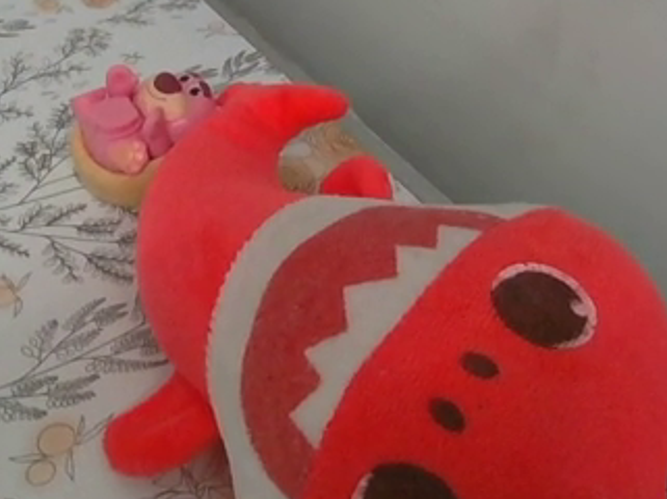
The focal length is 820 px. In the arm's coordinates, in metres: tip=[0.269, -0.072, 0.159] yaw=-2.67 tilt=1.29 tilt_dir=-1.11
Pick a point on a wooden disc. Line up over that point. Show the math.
Wooden disc: at (104, 179)
Spot straight below the gripper: below the picture
Offset right in the picture: about -0.054 m
Offset up in the picture: about 0.186 m
Picture right, in the arm's axes = (cos(yaw), sin(yaw)) = (cos(-2.67), sin(-2.67)) = (-0.891, -0.454)
Picture up, in the arm's axes = (-sin(yaw), cos(yaw)) = (0.454, -0.891)
Move = offset right * picture right + offset up * picture up = -0.054 * (-0.891, -0.454) + 0.186 * (0.454, -0.891) = (0.133, -0.141) m
New position = tip + move = (0.269, -0.072) + (0.133, -0.141) = (0.402, -0.213) m
Distance to move = sqrt(0.133^2 + (-0.141)^2) = 0.194 m
Already lined up (within 0.02 m)? 0.194 >= 0.02, so no
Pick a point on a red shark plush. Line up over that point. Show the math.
Red shark plush: at (424, 375)
Spot straight below the gripper: below the picture
Offset right in the picture: about 0.039 m
Offset up in the picture: about 0.054 m
Picture right, in the arm's axes = (cos(yaw), sin(yaw)) = (cos(-2.67), sin(-2.67)) = (-0.891, -0.454)
Picture up, in the arm's axes = (-sin(yaw), cos(yaw)) = (0.454, -0.891)
Move = offset right * picture right + offset up * picture up = 0.039 * (-0.891, -0.454) + 0.054 * (0.454, -0.891) = (-0.010, -0.066) m
New position = tip + move = (0.269, -0.072) + (-0.010, -0.066) = (0.259, -0.138) m
Distance to move = sqrt((-0.010)^2 + (-0.066)^2) = 0.067 m
Already lined up (within 0.02 m)? 0.067 >= 0.02, so no
